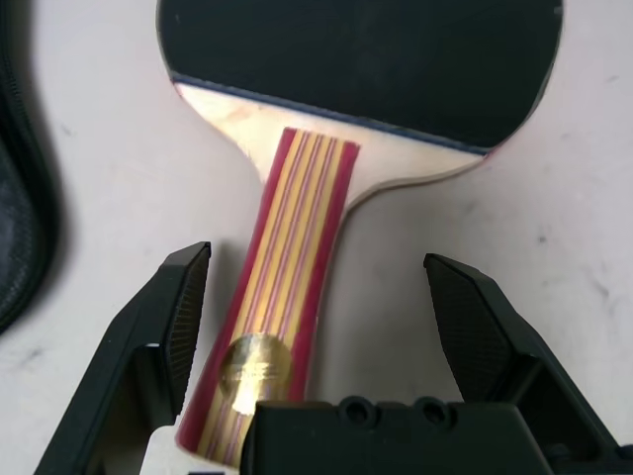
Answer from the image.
**Please tell me the depth of the surface at x=419, y=156 as seen from the camera.**
153 millimetres.

**Which is more close to camera, the surface at x=412, y=47 or the surface at x=162, y=386?**
The surface at x=162, y=386.

**How far does the surface at x=85, y=351 lie from the point of view of this shot?**
147 millimetres.

**What distance is the surface at x=380, y=380 from the camera at?**
143 millimetres.

**Depth estimate for the surface at x=359, y=230, please.**
155 millimetres.

